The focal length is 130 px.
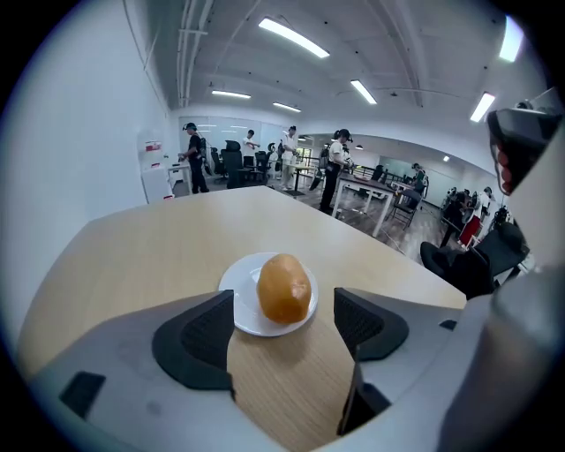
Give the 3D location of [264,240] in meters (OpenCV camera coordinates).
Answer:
(-0.046, 0.035, 0.310)

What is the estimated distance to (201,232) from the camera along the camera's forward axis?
31.1 cm

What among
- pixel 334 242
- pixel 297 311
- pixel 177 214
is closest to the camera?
pixel 297 311

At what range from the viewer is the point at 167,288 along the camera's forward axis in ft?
0.534

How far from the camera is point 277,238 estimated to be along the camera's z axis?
0.321 m

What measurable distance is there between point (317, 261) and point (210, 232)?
26.8 centimetres

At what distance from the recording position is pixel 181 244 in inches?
10.34

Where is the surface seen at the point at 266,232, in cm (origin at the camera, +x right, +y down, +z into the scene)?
(-4.5, 1.8, 34.1)

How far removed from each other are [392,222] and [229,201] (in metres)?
3.010

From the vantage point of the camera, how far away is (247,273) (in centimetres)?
20.2

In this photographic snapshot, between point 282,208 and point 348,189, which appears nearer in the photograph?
point 282,208

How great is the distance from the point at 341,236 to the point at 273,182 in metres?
4.106

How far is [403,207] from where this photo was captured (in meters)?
2.027

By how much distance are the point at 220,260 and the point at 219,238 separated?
0.078 m

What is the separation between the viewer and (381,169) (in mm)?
3090

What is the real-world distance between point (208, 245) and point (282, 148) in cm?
341.3

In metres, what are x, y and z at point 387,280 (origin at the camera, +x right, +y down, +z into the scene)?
(0.210, 0.110, 0.217)

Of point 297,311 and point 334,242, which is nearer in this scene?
point 297,311

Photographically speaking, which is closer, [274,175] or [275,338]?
[275,338]

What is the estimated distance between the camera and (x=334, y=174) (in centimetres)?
204.8

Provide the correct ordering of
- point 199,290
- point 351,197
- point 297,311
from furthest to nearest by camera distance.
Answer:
1. point 351,197
2. point 199,290
3. point 297,311

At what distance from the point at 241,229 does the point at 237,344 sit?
0.263m

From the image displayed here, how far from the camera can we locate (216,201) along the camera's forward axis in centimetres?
51.2
